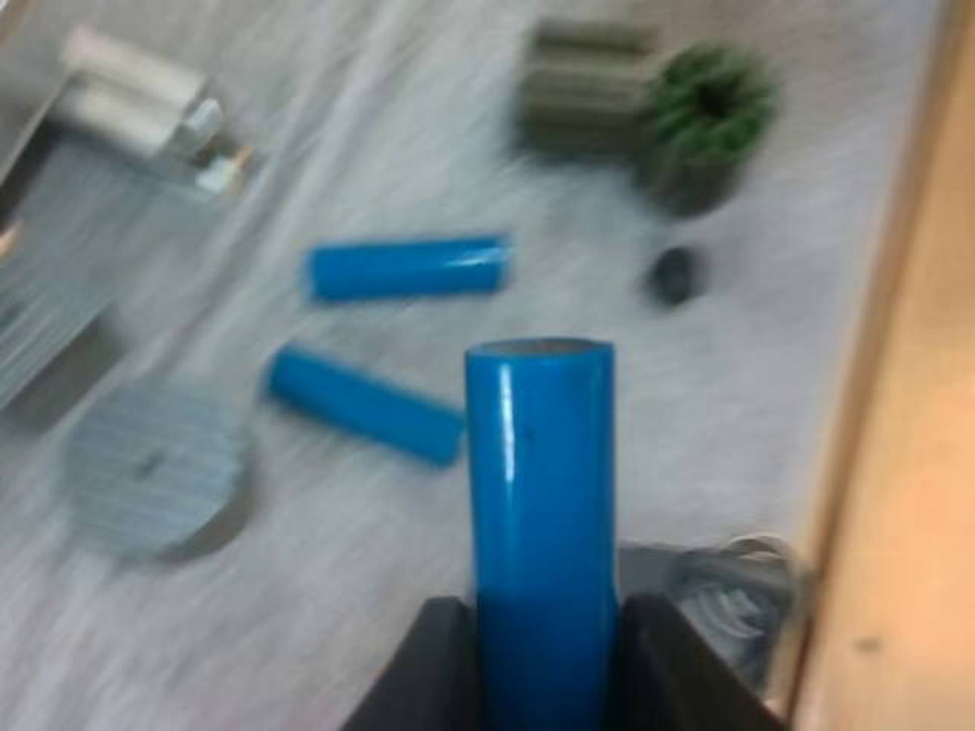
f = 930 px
- Measured horizontally, which is nearer the right border of the photo: the blue cylinder located at (540,395) or the grey disc located at (154,468)?
- the blue cylinder
- If a flashlight at the grey disc located at (154,468) were aimed straight at the blue cylinder located at (540,395), which way across the photo would its beam point, left or right?
- right
- If the blue cylinder located at (540,395) and the grey disc located at (154,468) were towed in a line straight toward the camera, would the grey disc located at (154,468) be in front?
- no
